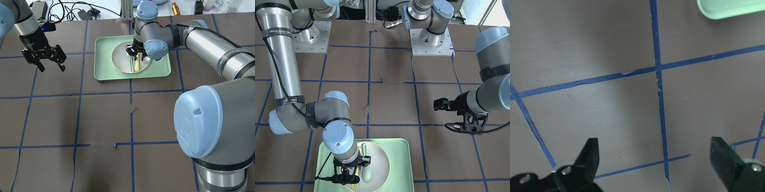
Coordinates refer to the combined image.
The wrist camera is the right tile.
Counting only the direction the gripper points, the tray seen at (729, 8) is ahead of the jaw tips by 17 cm.
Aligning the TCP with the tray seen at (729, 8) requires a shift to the right.
